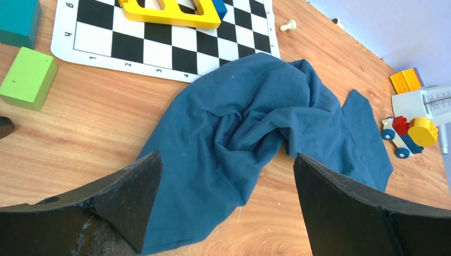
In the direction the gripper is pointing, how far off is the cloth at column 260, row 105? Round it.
15 centimetres

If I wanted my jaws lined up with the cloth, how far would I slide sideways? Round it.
4 centimetres to the right

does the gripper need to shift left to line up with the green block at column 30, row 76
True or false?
true

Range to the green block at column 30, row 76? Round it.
21 centimetres

